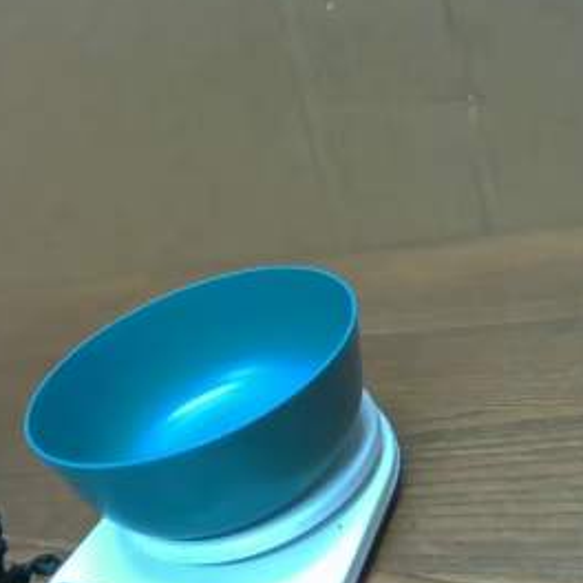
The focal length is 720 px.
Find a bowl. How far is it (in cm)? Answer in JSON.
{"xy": [193, 411], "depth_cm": 41.8}
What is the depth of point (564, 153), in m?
0.592
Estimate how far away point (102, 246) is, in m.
0.798
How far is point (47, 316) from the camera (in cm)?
75.8
